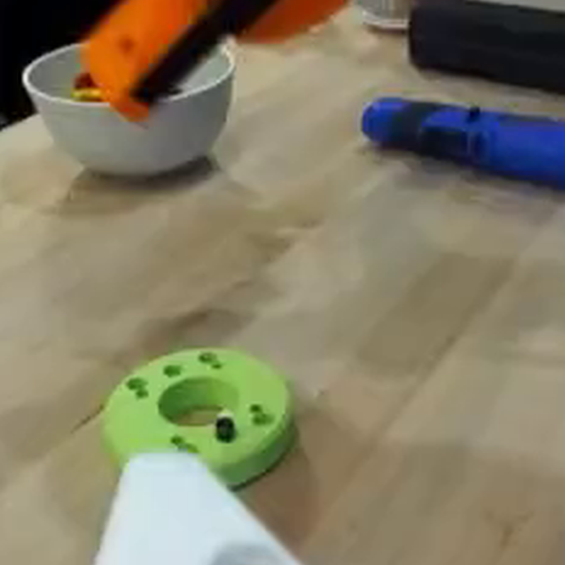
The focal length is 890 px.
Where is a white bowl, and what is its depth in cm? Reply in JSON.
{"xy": [142, 144], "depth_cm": 61.3}
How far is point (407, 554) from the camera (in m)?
0.37
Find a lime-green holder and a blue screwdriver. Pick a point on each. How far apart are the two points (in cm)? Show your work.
Lime-green holder: at (198, 410), depth ~ 43.9 cm
Blue screwdriver: at (498, 142), depth ~ 64.0 cm
Difference across the image ~ 25.5 cm
Depth difference = 64.0 - 43.9 = 20.1 cm
Total distance = sqrt(difference across the image**2 + depth difference**2) = sqrt(25.5**2 + 20.1**2) = 32.5 cm
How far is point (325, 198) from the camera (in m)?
0.64
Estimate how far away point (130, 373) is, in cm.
47.2
